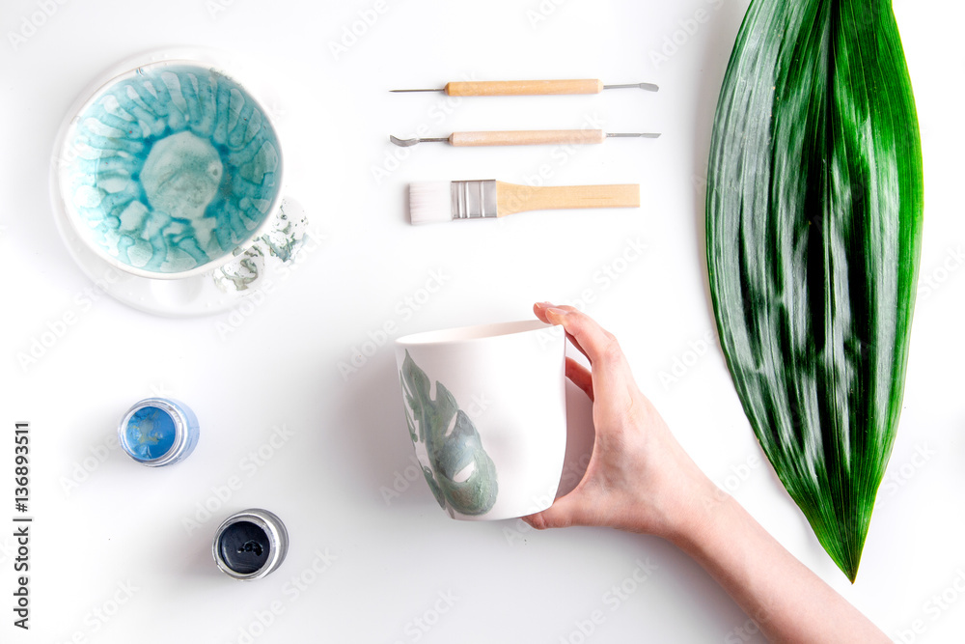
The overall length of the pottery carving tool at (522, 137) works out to 16.9 cm.
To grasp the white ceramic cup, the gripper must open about 9.6 cm.
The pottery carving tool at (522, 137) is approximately 1.0 cm in width.
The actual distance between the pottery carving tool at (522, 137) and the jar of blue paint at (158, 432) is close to 28.6 cm.
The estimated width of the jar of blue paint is 4.8 cm.
